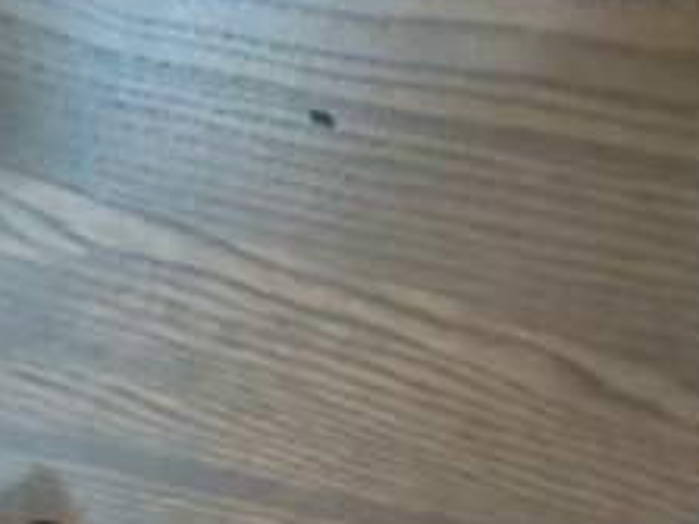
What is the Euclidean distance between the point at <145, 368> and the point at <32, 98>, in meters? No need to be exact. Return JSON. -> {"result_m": 0.09}
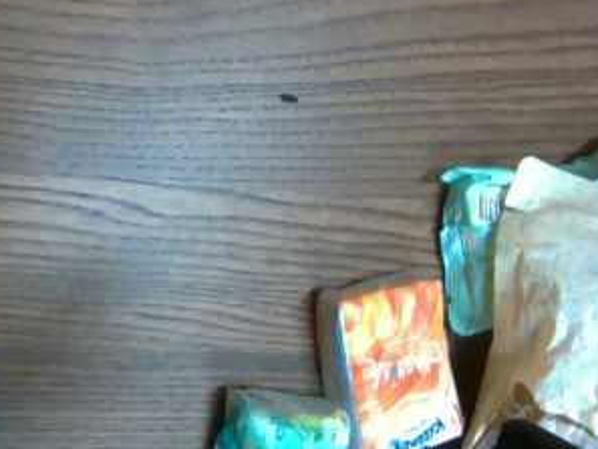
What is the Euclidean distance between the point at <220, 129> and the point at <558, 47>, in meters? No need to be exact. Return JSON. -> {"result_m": 0.19}
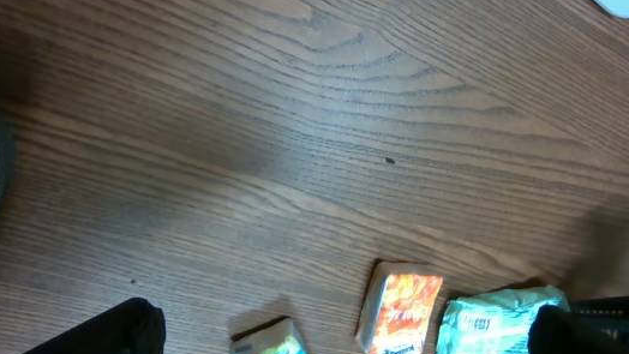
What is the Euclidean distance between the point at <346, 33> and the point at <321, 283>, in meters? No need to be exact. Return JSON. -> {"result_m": 0.19}
